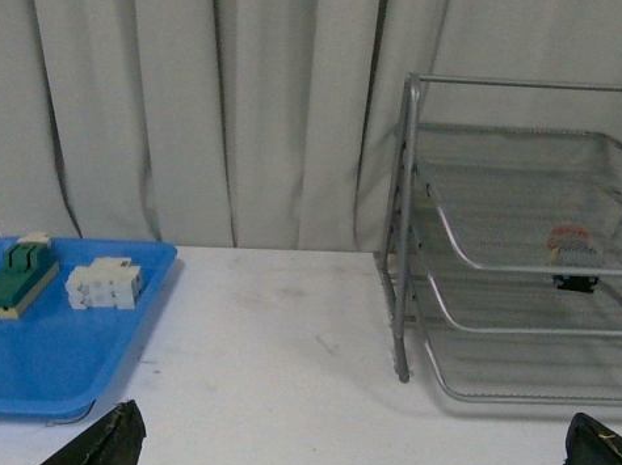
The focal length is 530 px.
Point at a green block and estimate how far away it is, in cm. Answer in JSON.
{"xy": [17, 282], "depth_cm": 59.8}
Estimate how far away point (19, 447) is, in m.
0.427
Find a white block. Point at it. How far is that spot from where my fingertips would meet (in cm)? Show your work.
Where the fingertips would meet: pixel (344, 408), depth ≈ 10.2 cm
White block: pixel (104, 284), depth ≈ 59.5 cm
Ahead = object depth - fingertip depth = 59.5 - 10.2 = 49.3 cm
Right of the fingertips ≈ -23.0 cm
Down from the fingertips ≈ -3.7 cm
Total distance = sqrt(ahead^2 + right^2 + down^2) = sqrt(49.3^2 + (-23.0)^2 + (-3.7)^2) = 54.5 cm
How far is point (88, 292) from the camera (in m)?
0.599
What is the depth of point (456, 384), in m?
0.504
